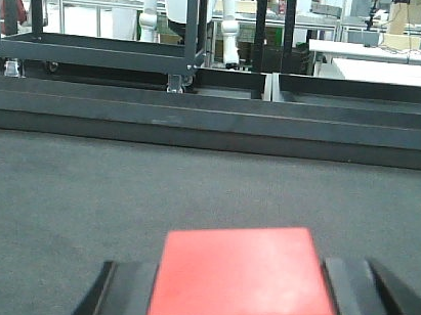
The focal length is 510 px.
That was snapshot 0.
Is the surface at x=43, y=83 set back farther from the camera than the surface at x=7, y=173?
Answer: Yes
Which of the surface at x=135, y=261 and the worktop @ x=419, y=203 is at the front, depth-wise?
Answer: The surface at x=135, y=261
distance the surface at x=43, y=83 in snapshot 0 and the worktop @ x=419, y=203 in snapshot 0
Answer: About 34.9 inches
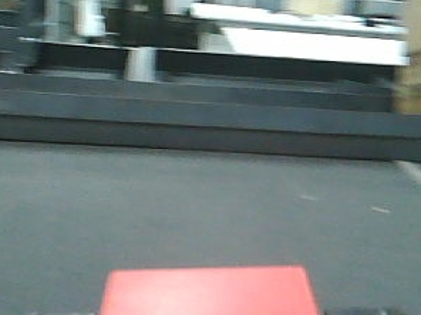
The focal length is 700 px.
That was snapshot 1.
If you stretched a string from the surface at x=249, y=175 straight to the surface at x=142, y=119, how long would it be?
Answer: About 7.6 inches
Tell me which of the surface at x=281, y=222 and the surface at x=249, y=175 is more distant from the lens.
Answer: The surface at x=249, y=175
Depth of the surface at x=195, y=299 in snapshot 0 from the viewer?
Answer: About 3.7 inches
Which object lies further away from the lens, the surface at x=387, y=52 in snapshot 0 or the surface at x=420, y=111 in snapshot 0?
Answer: The surface at x=387, y=52 in snapshot 0
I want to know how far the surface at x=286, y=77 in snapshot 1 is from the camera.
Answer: About 79.9 inches
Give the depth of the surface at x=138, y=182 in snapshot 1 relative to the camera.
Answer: About 37.8 inches
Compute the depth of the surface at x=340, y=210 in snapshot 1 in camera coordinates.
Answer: About 36.2 inches
